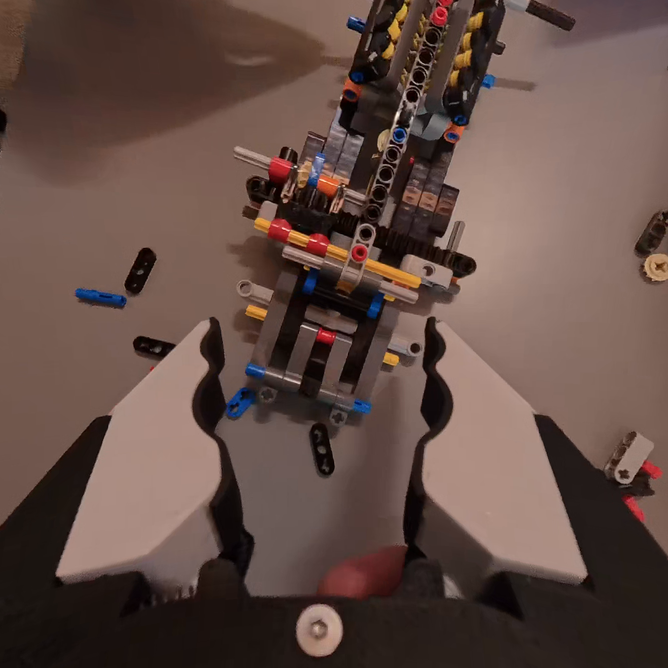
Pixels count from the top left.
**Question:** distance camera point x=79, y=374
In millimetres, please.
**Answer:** 189 mm, roughly.

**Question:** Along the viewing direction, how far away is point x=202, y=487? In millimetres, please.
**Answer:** 70 mm or so.

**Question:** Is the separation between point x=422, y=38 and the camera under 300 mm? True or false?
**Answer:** true

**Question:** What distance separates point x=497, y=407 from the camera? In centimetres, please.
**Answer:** It's 9.2 cm away.

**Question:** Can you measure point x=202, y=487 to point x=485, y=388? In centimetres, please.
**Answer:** Around 7.0 cm.

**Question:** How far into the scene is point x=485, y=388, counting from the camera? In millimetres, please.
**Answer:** About 99 mm.

